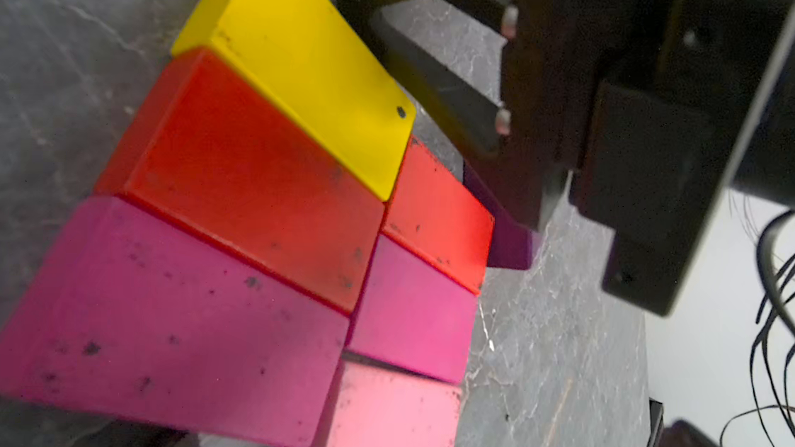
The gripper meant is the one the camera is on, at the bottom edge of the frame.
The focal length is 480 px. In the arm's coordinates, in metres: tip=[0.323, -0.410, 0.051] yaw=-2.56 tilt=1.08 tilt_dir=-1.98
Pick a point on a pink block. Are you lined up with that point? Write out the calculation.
Pink block: at (152, 331)
Spot straight below the gripper: (329, 410)
Offset right in the picture: about -0.040 m
Offset up in the picture: about 0.025 m
Picture right, in the arm's axes = (cos(yaw), sin(yaw)) = (cos(-2.56), sin(-2.56)) = (-0.836, -0.549)
Picture up, in the arm's axes = (-sin(yaw), cos(yaw)) = (0.549, -0.836)
Move = offset right * picture right + offset up * picture up = -0.040 * (-0.836, -0.549) + 0.025 * (0.549, -0.836) = (0.047, 0.001) m
Goal = tip + move = (0.323, -0.410) + (0.047, 0.001) = (0.370, -0.409) m
Length of the move = sqrt(0.047^2 + 0.001^2) = 0.047 m
Lined up (within 0.02 m)? 0.047 >= 0.02, so no
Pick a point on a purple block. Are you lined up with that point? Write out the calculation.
Purple block: at (416, 311)
Spot straight below the gripper: (329, 410)
Offset right in the picture: about 0.035 m
Offset up in the picture: about 0.014 m
Picture right, in the arm's axes = (cos(yaw), sin(yaw)) = (cos(-2.56), sin(-2.56)) = (-0.836, -0.549)
Picture up, in the arm's axes = (-sin(yaw), cos(yaw)) = (0.549, -0.836)
Move = offset right * picture right + offset up * picture up = 0.035 * (-0.836, -0.549) + 0.014 * (0.549, -0.836) = (-0.022, -0.031) m
Goal = tip + move = (0.323, -0.410) + (-0.022, -0.031) = (0.301, -0.441) m
Length of the move = sqrt((-0.022)^2 + (-0.031)^2) = 0.038 m
Lined up (within 0.02 m)? 0.038 >= 0.02, so no
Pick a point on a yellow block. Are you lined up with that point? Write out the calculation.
Yellow block: at (265, 18)
Spot straight below the gripper: (329, 410)
Offset right in the picture: about -0.017 m
Offset up in the picture: about 0.081 m
Picture right, in the arm's axes = (cos(yaw), sin(yaw)) = (cos(-2.56), sin(-2.56)) = (-0.836, -0.549)
Picture up, in the arm's axes = (-sin(yaw), cos(yaw)) = (0.549, -0.836)
Move = offset right * picture right + offset up * picture up = -0.017 * (-0.836, -0.549) + 0.081 * (0.549, -0.836) = (0.059, -0.058) m
Goal = tip + move = (0.323, -0.410) + (0.059, -0.058) = (0.382, -0.468) m
Length of the move = sqrt(0.059^2 + (-0.058)^2) = 0.083 m
Lined up (within 0.02 m)? 0.083 >= 0.02, so no
